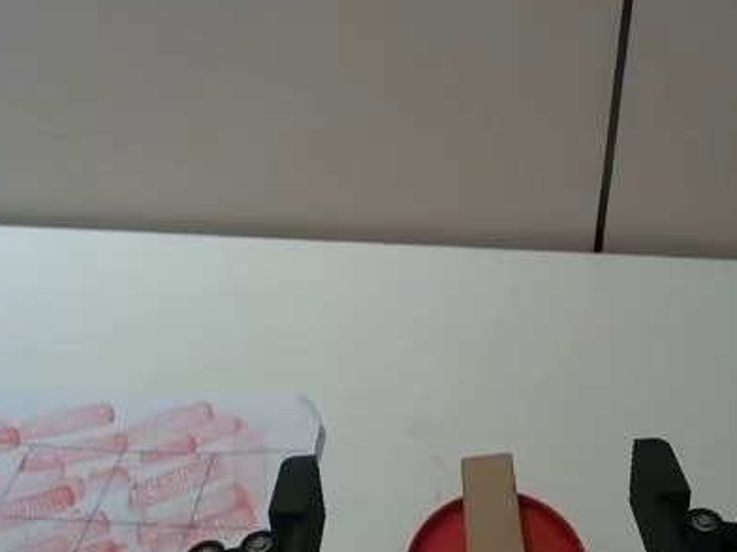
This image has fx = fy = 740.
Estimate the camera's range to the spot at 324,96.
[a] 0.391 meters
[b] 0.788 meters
a
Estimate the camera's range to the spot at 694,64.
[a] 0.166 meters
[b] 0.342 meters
b
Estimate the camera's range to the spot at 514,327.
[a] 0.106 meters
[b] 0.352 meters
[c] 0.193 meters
b
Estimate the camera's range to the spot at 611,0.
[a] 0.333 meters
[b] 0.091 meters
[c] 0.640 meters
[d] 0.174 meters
a
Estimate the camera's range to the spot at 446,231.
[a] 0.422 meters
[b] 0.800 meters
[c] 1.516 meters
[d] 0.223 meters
a
